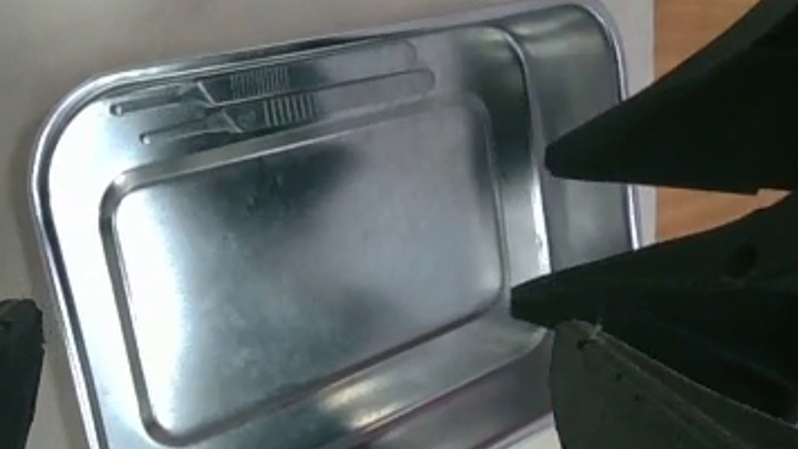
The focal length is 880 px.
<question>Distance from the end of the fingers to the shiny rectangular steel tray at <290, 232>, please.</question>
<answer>16.3 cm</answer>
